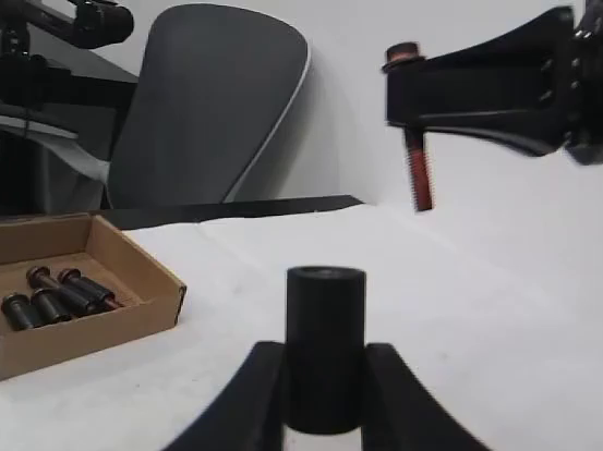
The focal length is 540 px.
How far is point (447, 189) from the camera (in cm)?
88.4
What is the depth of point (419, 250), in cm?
82.8
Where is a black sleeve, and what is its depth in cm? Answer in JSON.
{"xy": [325, 343], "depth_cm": 10.9}
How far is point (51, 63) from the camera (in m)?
1.259
